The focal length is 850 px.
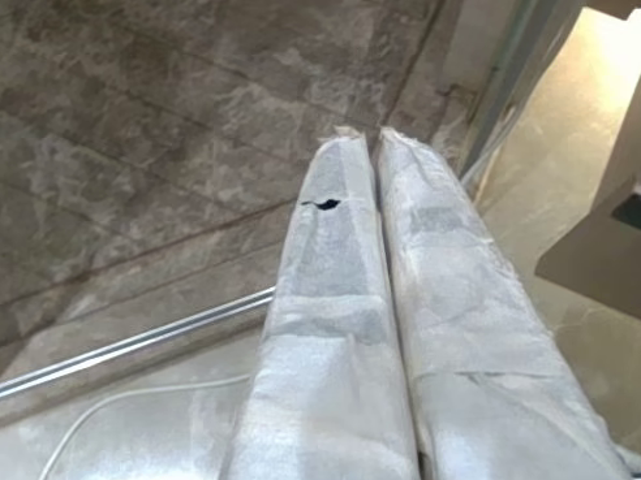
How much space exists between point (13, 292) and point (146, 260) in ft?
0.484

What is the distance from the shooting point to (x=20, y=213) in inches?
36.87

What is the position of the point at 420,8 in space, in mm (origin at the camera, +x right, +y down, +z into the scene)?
(126, -297, 1066)

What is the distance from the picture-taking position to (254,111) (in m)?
1.000

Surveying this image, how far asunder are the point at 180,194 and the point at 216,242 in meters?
0.072

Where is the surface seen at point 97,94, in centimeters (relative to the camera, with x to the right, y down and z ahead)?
(-26.8, -17.4, 98.9)

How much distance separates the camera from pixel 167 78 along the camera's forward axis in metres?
1.004

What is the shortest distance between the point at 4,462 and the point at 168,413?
0.567 ft

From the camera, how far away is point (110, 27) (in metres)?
1.020

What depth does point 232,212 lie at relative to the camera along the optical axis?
3.138 feet

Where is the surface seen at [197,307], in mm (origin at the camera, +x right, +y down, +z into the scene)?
(-136, 74, 917)

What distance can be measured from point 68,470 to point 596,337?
58.2 centimetres

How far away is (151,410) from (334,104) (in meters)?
0.415

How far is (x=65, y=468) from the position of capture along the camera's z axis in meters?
0.857

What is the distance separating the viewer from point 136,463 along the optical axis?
34.03 inches

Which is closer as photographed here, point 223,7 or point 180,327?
point 180,327

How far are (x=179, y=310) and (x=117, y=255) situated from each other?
0.093 meters

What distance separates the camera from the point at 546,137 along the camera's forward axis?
1.007 m

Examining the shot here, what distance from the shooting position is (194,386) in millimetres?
889
